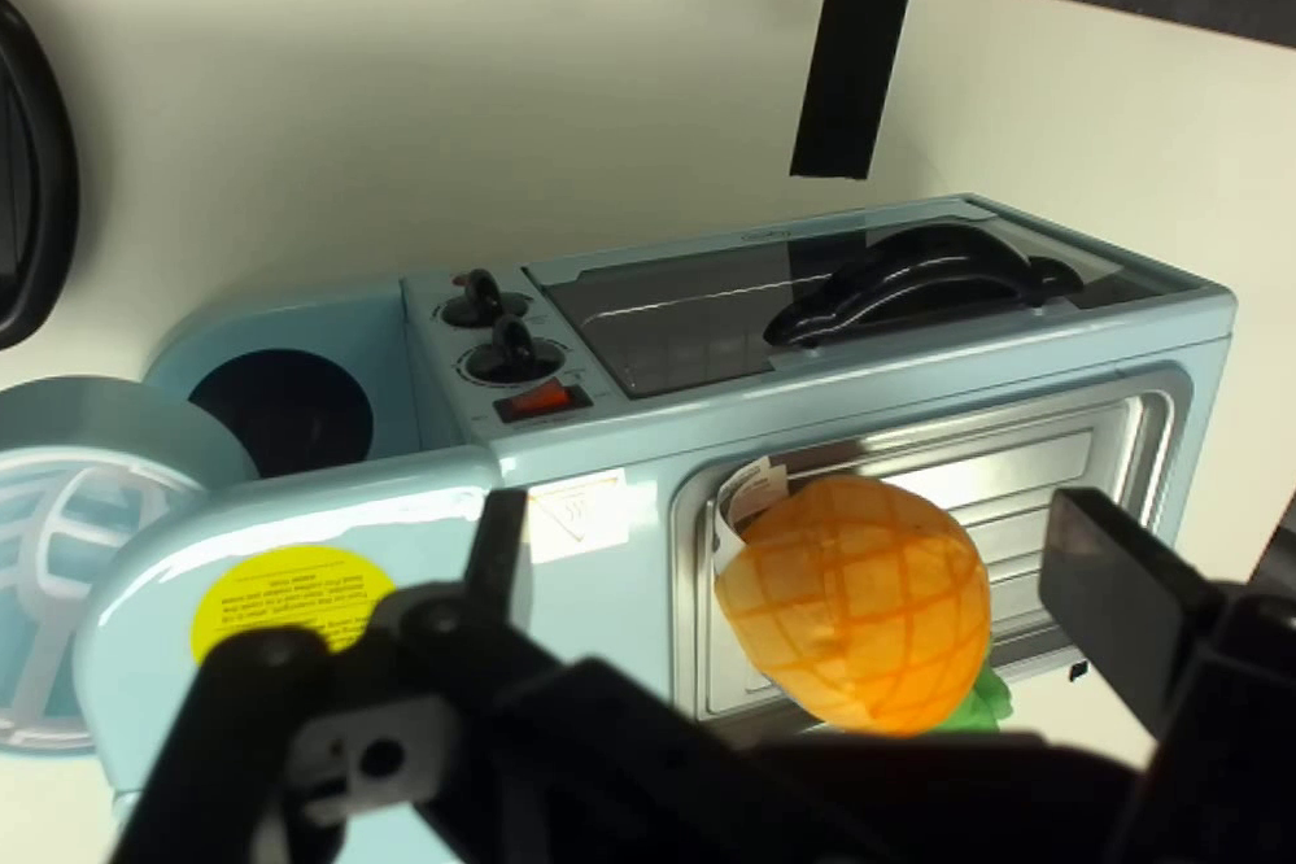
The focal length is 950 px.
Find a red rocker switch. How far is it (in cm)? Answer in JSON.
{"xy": [542, 398], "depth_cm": 32.9}
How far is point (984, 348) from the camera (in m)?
0.342
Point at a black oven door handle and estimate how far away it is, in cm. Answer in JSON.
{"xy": [920, 273], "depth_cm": 36.7}
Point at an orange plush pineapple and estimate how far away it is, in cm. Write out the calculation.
Pixel: (862, 605)
Edge pixels: (713, 584), (991, 618)
Size in pixels = √((991 − 713)² + (618 − 584)²) = 280 px
Actual size ≈ 9.3 cm
Depth = focal length × actual size ÷ size in pixels = 950 × 9.3 ÷ 280 = 31.6 cm
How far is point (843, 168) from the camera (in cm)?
52.5
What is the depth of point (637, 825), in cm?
8.0
